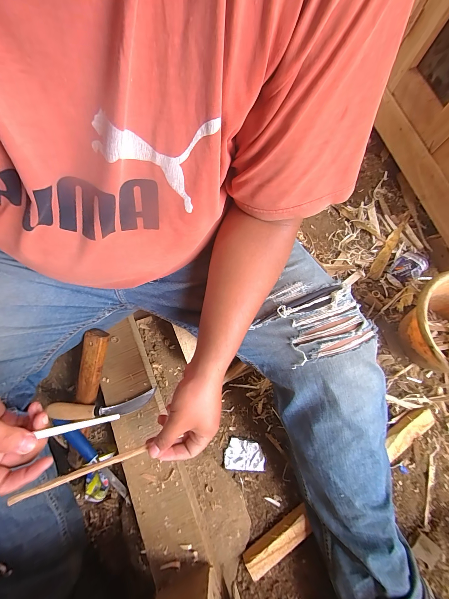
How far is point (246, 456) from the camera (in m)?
0.547
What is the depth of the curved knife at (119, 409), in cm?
46.7
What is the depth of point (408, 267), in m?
0.680
